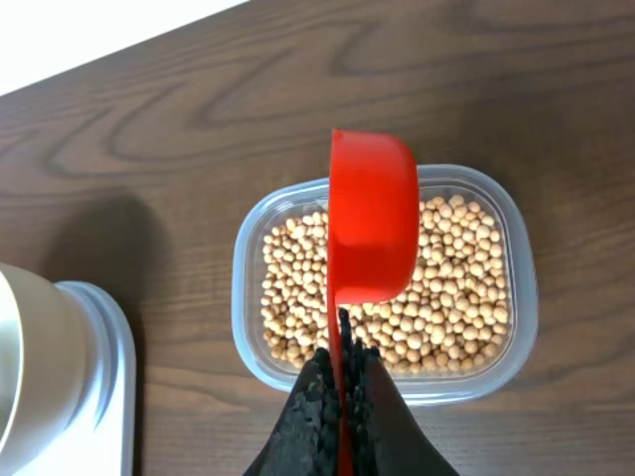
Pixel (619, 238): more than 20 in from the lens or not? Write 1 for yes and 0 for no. 0
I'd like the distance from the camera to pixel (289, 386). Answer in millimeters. Depth: 227 mm.
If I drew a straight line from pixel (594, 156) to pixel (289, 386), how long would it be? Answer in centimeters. The distance is about 22.6 cm.
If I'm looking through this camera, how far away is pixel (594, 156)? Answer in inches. Depth: 10.0 in.
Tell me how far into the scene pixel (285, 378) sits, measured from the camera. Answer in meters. Estimated at 0.231 m.
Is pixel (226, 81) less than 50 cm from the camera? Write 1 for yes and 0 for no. 1
